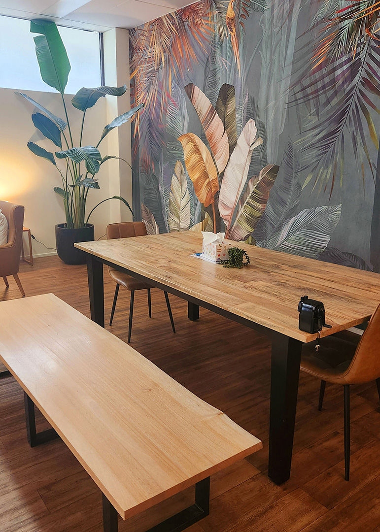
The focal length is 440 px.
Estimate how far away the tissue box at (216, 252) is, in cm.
261.1
